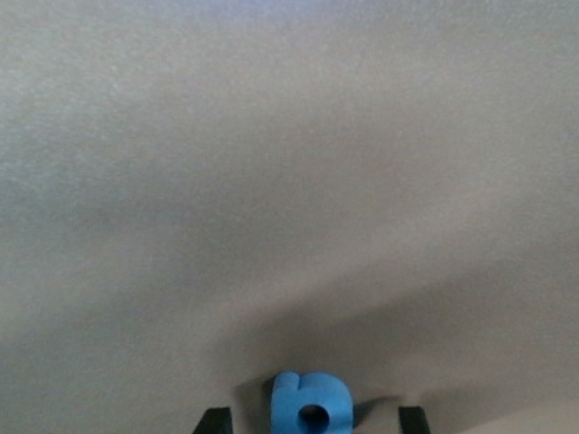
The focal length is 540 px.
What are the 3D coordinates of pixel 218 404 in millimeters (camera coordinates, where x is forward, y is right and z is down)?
(164, -21, 57)

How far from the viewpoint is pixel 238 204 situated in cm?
14.3

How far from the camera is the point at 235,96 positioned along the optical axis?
5.29 inches

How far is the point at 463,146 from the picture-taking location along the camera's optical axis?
0.13 meters

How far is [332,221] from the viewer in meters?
0.14

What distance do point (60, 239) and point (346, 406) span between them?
0.09 meters

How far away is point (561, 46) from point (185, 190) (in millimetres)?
100

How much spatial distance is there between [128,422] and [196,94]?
103mm

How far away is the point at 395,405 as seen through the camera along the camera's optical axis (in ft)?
0.52

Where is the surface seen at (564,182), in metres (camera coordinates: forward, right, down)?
(0.132, 0.071, -0.009)

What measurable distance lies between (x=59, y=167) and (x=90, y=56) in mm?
30

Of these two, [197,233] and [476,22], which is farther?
[197,233]

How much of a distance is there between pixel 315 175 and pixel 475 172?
0.04 metres

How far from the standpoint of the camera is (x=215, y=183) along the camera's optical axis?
142 mm

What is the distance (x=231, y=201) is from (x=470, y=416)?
97 mm

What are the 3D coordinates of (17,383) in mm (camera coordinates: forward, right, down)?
(168, -81, 50)

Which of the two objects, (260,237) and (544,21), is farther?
(260,237)

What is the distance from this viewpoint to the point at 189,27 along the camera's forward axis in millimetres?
131

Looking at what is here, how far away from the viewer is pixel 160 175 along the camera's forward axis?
143mm

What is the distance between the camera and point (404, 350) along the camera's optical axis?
0.15 metres

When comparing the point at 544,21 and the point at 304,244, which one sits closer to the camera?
the point at 544,21
